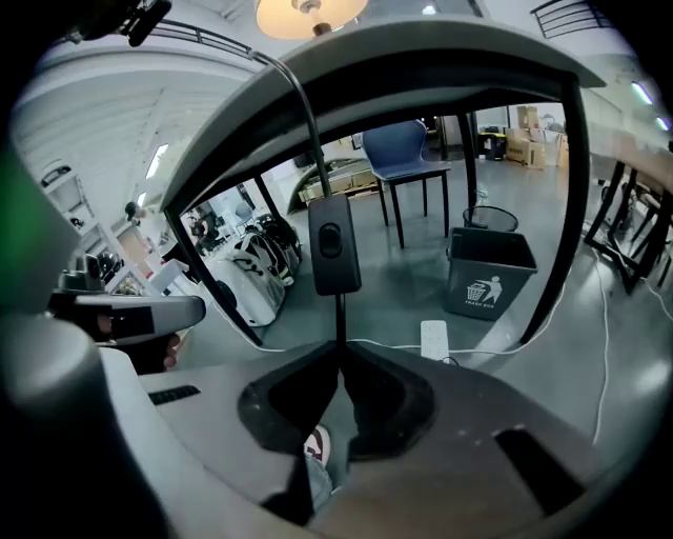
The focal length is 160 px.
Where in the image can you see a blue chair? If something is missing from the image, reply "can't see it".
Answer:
x=405, y=146
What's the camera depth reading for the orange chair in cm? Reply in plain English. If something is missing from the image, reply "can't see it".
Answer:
can't see it
